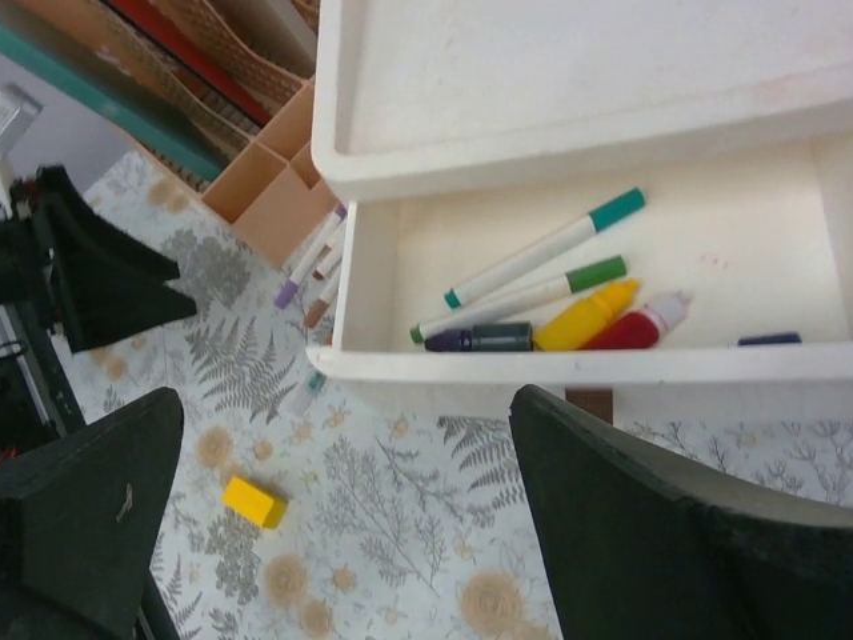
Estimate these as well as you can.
Operator: how far are the fingertips from the drawer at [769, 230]?
Robot: approximately 268 millimetres
Operator: how far sideways is the yellow block at [259, 507] from the tool tip
Robot: left by 77 millimetres
Operator: How far in front of the tool tip does the yellow block at [259, 507] sit along the gripper's pointing direction, ignoring sideways offset?
Robot: approximately 116 millimetres
